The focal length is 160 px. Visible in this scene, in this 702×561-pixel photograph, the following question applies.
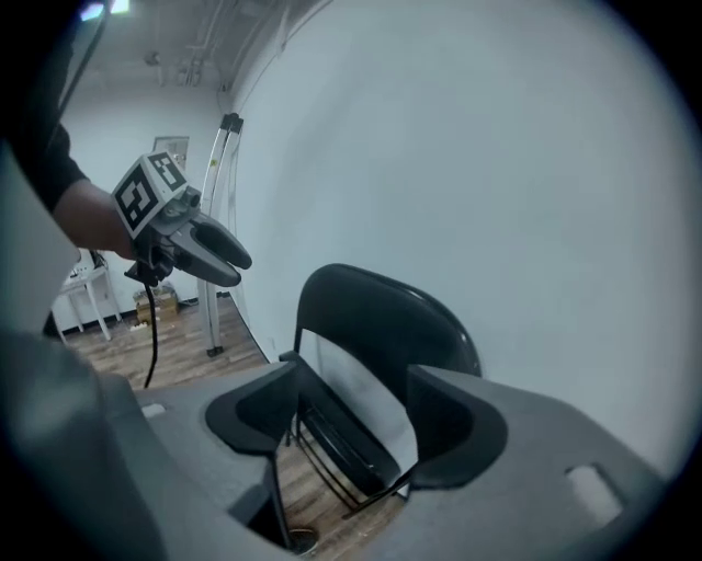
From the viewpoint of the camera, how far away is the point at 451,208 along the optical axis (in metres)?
0.185

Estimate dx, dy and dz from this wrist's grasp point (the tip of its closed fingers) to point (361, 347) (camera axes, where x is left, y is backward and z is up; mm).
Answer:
(-24, -204, -77)

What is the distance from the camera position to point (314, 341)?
53.3 cm

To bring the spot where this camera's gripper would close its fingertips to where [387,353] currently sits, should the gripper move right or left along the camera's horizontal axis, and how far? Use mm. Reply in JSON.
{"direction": "right", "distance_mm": 66}

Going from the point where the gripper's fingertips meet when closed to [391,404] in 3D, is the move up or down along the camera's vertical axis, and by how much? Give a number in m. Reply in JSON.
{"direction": "down", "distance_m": 0.244}

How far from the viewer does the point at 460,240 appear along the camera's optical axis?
0.187 m

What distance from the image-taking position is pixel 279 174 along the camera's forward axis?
49.3cm

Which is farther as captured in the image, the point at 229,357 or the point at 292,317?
the point at 229,357

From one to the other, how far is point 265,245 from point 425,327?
71.0 centimetres

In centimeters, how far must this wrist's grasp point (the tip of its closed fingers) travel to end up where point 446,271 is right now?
18.2

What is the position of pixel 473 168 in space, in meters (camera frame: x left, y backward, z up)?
(-0.146, -0.151, 0.138)

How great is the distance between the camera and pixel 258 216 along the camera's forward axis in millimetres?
689

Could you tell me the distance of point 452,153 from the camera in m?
0.162

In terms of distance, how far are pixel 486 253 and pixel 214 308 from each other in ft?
5.571

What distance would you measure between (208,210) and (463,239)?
148.1 centimetres

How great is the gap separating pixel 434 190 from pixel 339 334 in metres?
0.319

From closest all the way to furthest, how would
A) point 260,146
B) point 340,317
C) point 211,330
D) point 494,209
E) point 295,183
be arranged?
point 494,209 < point 340,317 < point 295,183 < point 260,146 < point 211,330

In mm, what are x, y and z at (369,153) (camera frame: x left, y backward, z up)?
(-29, -249, 225)

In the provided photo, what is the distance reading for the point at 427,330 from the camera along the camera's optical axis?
20.9 cm

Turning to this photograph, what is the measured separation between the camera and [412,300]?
221mm

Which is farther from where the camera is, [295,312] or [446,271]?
[295,312]

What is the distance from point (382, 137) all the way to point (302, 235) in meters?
0.319

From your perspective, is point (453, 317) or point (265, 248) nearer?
point (453, 317)

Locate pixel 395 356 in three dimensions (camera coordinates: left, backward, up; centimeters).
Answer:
(-7.0, -25.5, -12.4)

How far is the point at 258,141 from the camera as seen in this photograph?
60.0 centimetres

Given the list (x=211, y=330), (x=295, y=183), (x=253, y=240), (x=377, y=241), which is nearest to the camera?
(x=377, y=241)

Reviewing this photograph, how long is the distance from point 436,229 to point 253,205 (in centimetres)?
85.0
